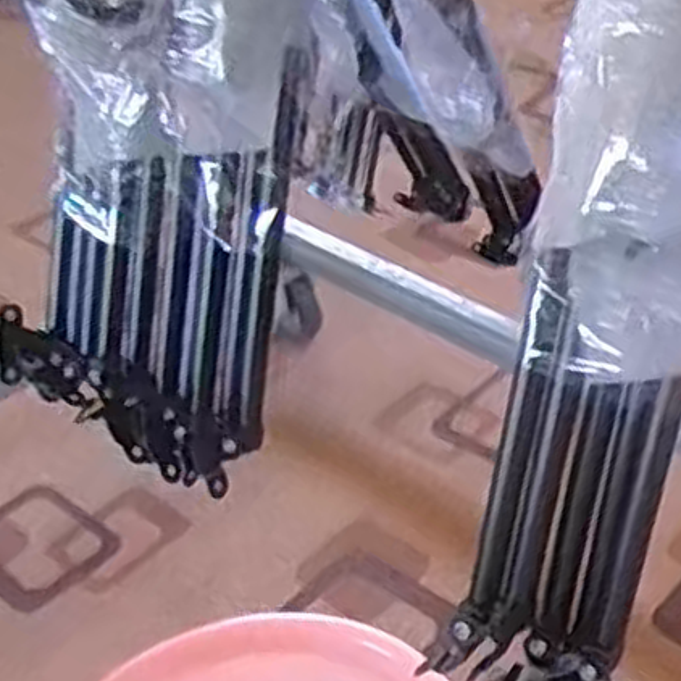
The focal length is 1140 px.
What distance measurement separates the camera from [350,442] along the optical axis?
1398mm

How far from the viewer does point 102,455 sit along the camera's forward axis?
55.36 inches

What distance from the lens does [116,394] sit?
46.5 centimetres

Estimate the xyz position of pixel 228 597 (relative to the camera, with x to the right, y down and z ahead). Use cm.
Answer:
(-12.2, 28.0, 123.5)

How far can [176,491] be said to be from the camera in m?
1.301

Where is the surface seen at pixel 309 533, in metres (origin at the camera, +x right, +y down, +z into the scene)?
(-0.035, 0.214, 1.262)

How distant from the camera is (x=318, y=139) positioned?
912mm

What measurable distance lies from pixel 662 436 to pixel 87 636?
0.999 metres

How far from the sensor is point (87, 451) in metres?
1.410

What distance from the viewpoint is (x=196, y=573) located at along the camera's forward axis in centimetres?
126.0

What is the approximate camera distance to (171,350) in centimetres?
46.1

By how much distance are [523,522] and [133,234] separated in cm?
21.0

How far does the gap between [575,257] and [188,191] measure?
0.176 meters

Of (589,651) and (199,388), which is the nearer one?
(589,651)

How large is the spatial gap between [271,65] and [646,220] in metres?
0.163

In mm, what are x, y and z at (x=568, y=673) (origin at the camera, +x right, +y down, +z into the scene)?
(70, 103, 340)

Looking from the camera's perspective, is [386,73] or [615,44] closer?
[615,44]

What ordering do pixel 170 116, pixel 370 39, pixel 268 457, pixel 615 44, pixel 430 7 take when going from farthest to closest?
pixel 268 457, pixel 370 39, pixel 430 7, pixel 170 116, pixel 615 44

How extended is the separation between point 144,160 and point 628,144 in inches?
8.88

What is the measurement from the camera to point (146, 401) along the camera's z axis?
0.459 m

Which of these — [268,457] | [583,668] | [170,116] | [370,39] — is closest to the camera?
[583,668]

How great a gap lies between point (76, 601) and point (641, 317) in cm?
105.2

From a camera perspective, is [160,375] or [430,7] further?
[430,7]
